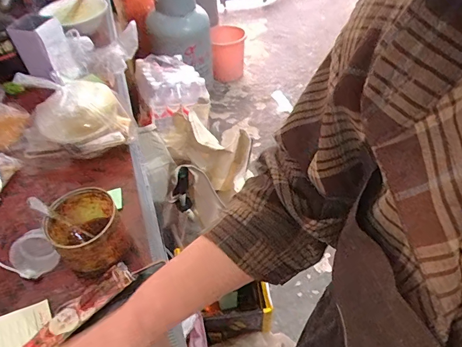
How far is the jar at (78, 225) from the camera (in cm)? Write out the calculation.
Edge pixels: (65, 194), (107, 268)
Physical span ≈ 12.5 cm
Span in pixels = √((107 − 65)² + (268 − 194)²) = 85 px
Focal length ≈ 360 px
Depth = focal length × physical span ÷ span in pixels = 360 × 12.5 ÷ 85 = 52.9 cm
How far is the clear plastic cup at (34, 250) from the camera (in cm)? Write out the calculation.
Edge pixels: (21, 236), (45, 274)
Physical span ≈ 6.7 cm
Span in pixels = √((45 − 21)² + (274 − 236)²) = 45 px
Depth = focal length × physical span ÷ span in pixels = 360 × 6.7 ÷ 45 = 53.6 cm
